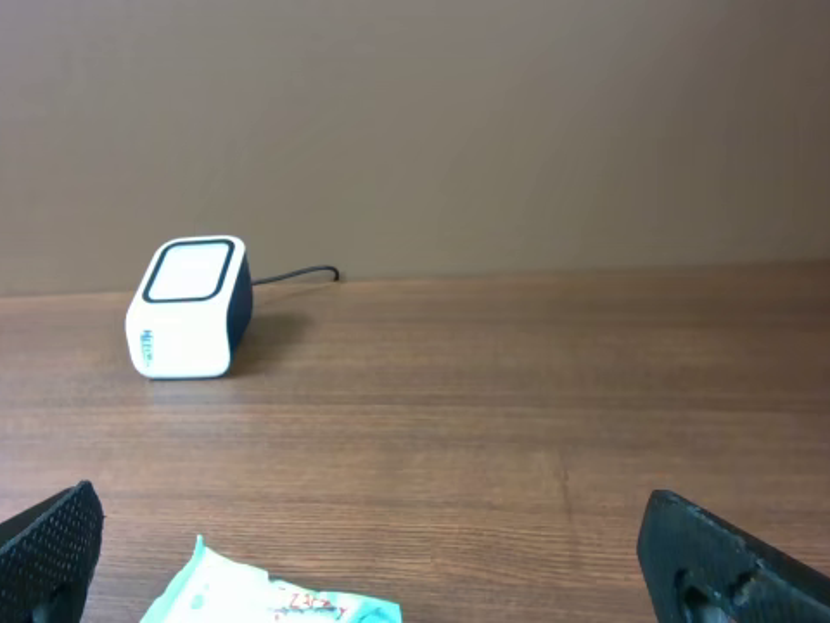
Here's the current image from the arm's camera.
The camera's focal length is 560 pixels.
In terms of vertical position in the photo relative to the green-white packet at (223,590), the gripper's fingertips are further up.
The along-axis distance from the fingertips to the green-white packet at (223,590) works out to 4.2 inches.
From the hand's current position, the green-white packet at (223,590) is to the left.
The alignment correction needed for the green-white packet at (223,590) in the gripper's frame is 2.7 inches left and 6.0 inches down.
